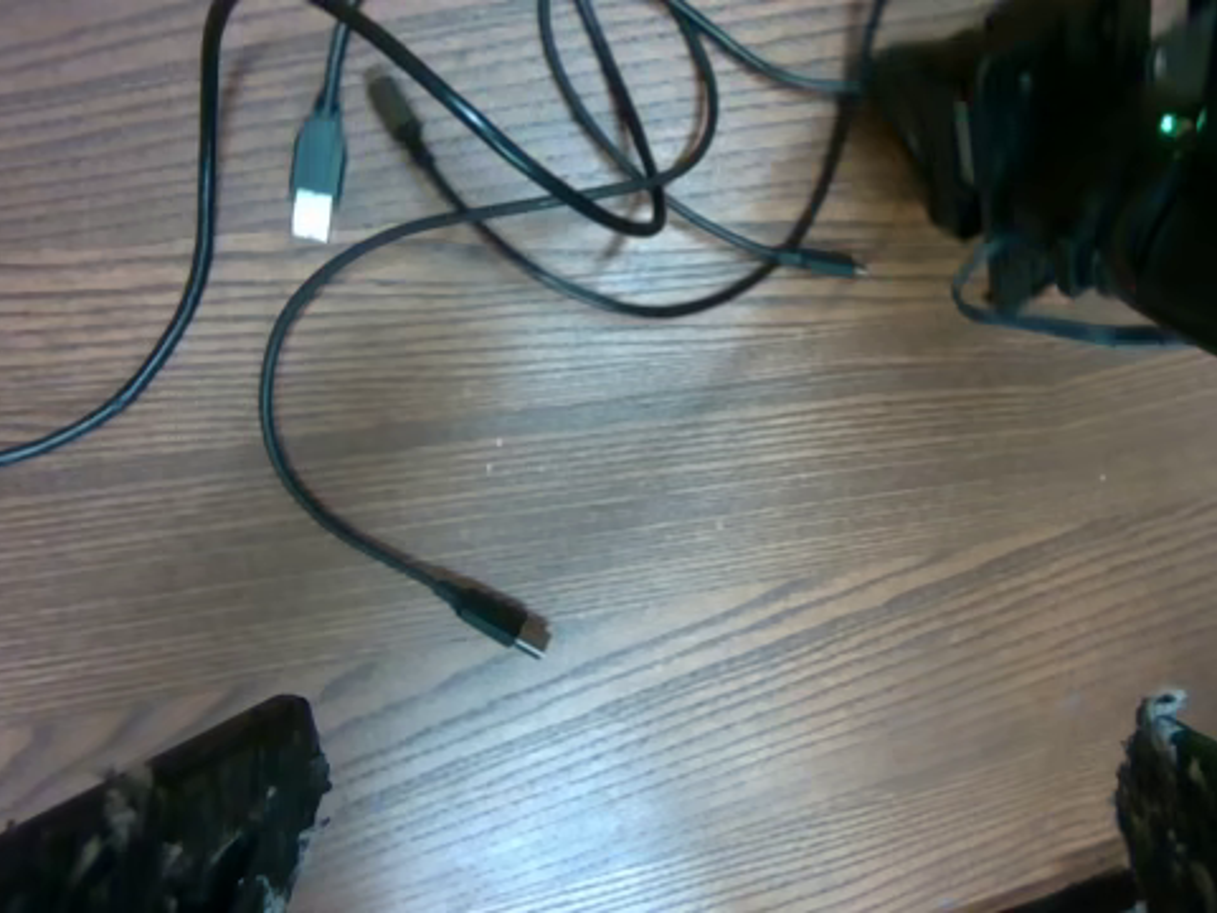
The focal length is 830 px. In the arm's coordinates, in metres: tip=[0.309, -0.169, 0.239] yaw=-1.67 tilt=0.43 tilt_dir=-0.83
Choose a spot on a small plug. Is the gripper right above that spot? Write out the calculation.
Small plug: at (320, 140)
Where the gripper would land: (551, 456)
Gap right in the picture: about -0.078 m
Gap up in the picture: about 0.115 m
Picture right, in the arm's axes = (cos(yaw), sin(yaw)) = (cos(-1.67), sin(-1.67)) = (-0.099, -0.995)
Picture up, in the arm's axes = (-sin(yaw), cos(yaw)) = (0.995, -0.099)
Move = gap right * picture right + gap up * picture up = -0.078 * (-0.099, -0.995) + 0.115 * (0.995, -0.099) = (0.122, 0.066) m
New position = tip + move = (0.309, -0.169) + (0.122, 0.066) = (0.431, -0.103) m
Distance to move = sqrt(0.122^2 + 0.066^2) = 0.139 m
Lined up (within 0.02 m)? 0.139 >= 0.02, so no
